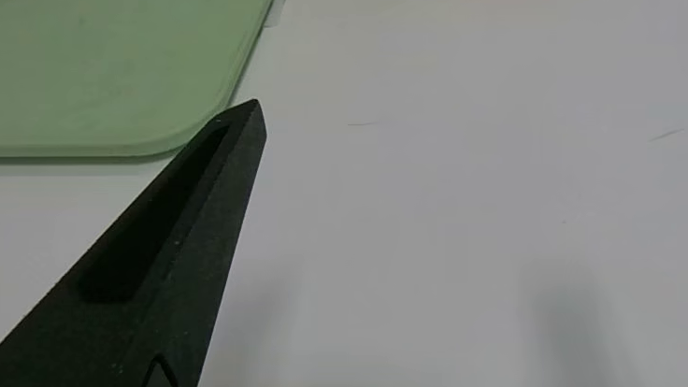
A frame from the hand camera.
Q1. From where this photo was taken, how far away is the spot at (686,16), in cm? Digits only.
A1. 29.8

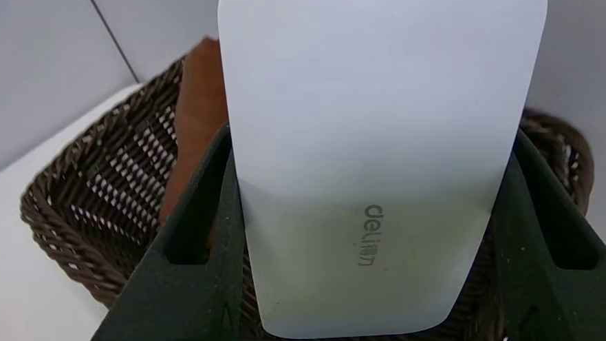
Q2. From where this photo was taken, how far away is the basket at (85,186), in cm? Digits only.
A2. 34.9

